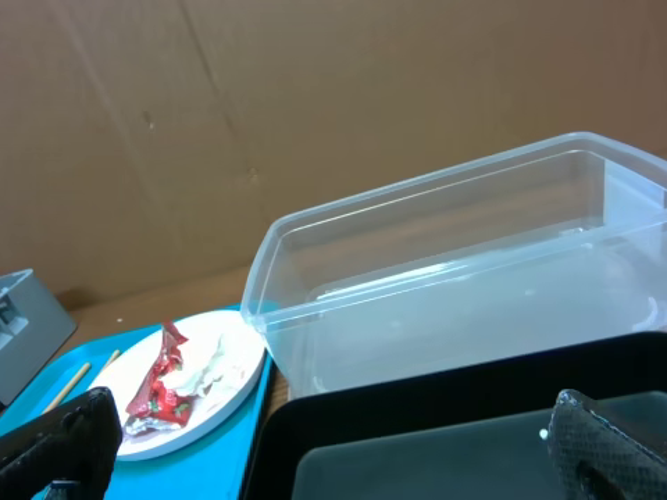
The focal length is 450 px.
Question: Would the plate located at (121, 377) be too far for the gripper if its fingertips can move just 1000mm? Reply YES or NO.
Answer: NO.

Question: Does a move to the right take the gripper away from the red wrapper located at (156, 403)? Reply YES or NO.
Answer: YES.

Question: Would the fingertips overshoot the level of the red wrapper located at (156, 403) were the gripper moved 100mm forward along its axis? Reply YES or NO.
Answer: NO.

